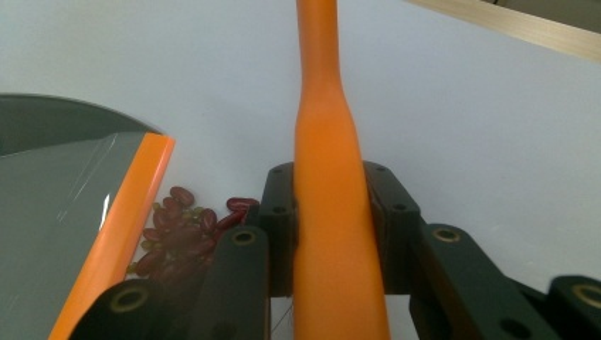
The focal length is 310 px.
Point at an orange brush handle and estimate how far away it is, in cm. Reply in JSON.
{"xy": [329, 213], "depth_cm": 8.5}
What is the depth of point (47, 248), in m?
0.146
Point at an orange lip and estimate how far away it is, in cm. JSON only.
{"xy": [116, 234], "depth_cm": 14.3}
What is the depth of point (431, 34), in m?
0.264
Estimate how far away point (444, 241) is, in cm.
6.7
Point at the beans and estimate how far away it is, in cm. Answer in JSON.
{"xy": [180, 237], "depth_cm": 14.9}
